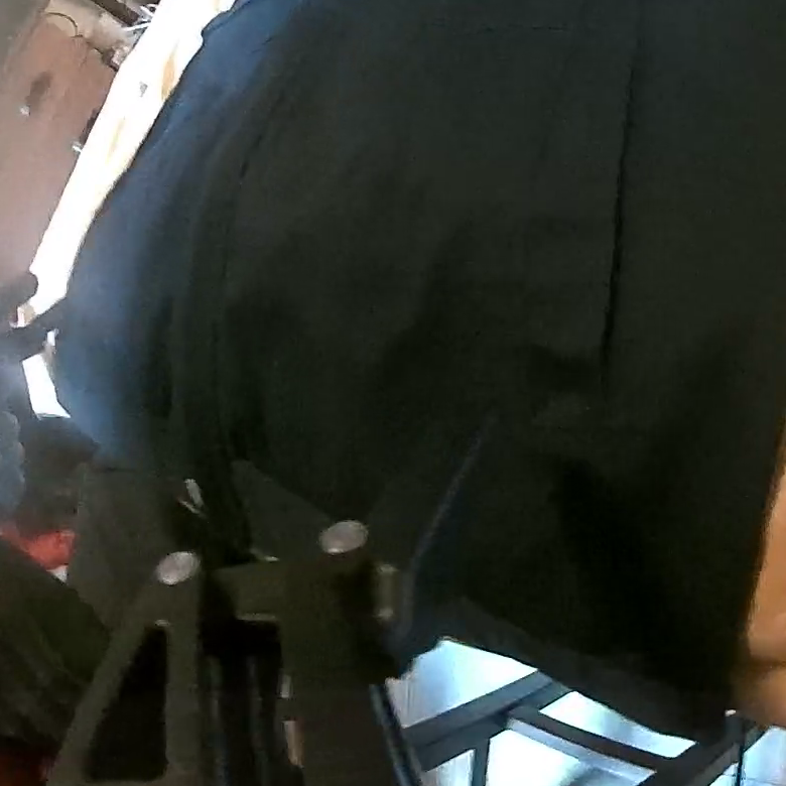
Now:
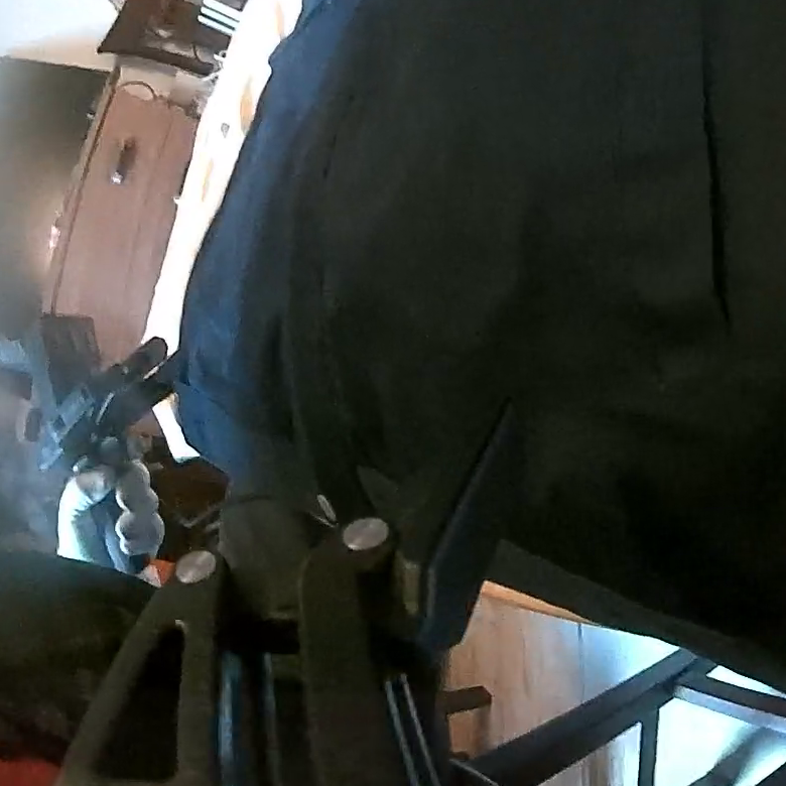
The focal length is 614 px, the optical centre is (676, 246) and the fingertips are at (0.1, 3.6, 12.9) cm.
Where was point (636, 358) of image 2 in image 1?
[522, 395]
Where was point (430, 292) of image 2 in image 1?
[335, 301]
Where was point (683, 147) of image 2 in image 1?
[593, 216]
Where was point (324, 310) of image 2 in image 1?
[224, 299]
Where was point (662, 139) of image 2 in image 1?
[574, 205]
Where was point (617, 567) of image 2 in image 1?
[491, 586]
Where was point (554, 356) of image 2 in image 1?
[446, 381]
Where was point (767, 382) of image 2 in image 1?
[642, 435]
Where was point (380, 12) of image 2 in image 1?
[324, 17]
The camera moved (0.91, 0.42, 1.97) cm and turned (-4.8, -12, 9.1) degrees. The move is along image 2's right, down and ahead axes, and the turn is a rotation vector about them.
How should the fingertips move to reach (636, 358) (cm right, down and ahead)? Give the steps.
Match in image 1: (522, 395)
Lens distortion: too large to triangulate
Depth ~ 13.5 cm
Right of the camera = (x - centre x) * depth / focal length = (636 - 676) * 13.5 / 614 = -0.9 cm
Down from the camera = (y - centre y) * depth / focal length = (358 - 246) * 13.5 / 614 = 2.5 cm
Offset = (right, down, depth) - fingertips = (-0.9, 2.5, 13.5) - (0.1, 3.6, 12.9) = (-1.0, -1.1, 0.6) cm
Between the fingers? maybe
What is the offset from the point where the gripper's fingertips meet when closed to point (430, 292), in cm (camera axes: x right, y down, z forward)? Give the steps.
Match in image 1: (335, 301)
Lens distortion: too large to triangulate
Depth ~ 17.9 cm
Right of the camera ~ -7.6 cm
Down from the camera ~ 1.4 cm
Offset = (right, down, depth) - fingertips = (-7.6, 1.4, 17.9) - (0.1, 3.6, 12.9) = (-7.7, -2.2, 5.0) cm
Between the fingers? no
